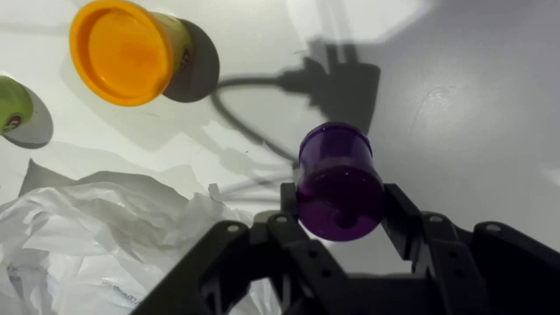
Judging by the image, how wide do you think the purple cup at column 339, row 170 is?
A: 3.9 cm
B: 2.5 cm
A: 3.9 cm
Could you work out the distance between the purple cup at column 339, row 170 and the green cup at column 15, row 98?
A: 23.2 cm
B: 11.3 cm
A: 23.2 cm
